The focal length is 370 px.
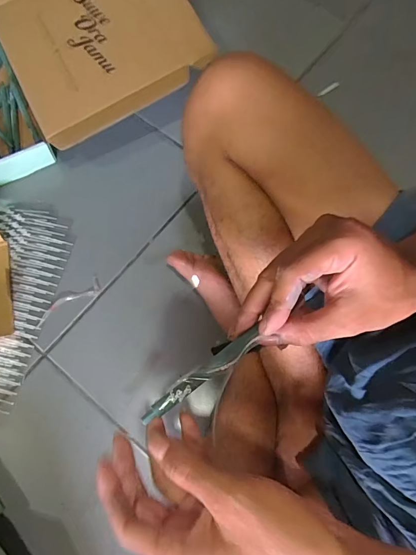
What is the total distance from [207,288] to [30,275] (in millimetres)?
281

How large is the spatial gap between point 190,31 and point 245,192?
0.38 metres

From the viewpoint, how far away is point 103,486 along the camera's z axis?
0.746 ft

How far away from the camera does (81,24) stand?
2.041 feet

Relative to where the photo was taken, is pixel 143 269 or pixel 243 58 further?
pixel 143 269

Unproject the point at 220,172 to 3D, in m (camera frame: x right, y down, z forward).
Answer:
(0.009, -0.108, 0.406)

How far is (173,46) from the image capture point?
2.074 feet

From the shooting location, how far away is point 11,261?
0.57m

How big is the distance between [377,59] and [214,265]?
0.58 meters

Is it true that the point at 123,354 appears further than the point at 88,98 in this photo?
No

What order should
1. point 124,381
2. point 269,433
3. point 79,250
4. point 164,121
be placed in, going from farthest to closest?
1. point 164,121
2. point 79,250
3. point 124,381
4. point 269,433

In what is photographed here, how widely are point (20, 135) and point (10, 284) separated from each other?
0.858 feet

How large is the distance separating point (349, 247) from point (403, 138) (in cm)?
78.1

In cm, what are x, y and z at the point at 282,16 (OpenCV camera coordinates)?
(18.3, -67.0, 105.2)

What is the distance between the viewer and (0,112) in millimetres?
624

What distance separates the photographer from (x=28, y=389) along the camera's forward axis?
51.1 cm

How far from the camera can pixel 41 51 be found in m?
0.60

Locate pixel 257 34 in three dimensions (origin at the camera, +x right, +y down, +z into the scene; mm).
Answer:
(122, -642, 1073)

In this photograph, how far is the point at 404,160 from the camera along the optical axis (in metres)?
0.91

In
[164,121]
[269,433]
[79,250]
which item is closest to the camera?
[269,433]

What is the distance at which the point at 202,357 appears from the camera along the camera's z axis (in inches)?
21.35

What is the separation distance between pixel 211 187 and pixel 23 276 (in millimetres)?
340
